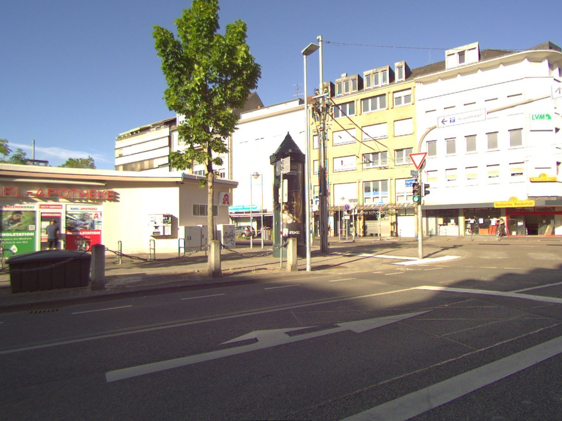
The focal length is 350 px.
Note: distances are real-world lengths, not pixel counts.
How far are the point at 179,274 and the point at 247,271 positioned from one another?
1993mm

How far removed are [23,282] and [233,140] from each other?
45931mm

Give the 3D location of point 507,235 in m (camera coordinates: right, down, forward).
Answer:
(20.32, 2.13, 31.19)

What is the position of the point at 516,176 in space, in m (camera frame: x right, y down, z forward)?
(21.85, -3.05, 32.29)

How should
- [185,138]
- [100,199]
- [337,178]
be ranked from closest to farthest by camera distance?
[185,138]
[100,199]
[337,178]

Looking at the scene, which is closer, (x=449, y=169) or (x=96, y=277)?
(x=96, y=277)

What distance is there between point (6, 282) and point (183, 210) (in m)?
9.71

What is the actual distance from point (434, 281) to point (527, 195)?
30.0m

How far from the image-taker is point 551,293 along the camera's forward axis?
700 centimetres

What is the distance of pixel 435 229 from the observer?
118ft

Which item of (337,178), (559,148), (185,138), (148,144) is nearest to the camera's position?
(185,138)

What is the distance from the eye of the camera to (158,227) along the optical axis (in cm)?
1747

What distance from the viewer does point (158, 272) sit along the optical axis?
10484 mm

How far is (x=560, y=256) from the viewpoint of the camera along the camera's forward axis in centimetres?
1339

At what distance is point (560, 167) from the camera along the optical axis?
1303 inches

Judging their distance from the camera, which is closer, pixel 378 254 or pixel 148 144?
pixel 378 254

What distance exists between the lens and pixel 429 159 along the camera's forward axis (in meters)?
36.6

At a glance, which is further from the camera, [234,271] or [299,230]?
[299,230]

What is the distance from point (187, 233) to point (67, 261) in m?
9.97

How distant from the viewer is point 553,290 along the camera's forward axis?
727 cm

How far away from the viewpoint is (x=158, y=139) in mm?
61154

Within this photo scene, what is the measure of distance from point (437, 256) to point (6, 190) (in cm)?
1895

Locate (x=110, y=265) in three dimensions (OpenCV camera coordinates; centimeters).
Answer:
(-617, 191, 1243)
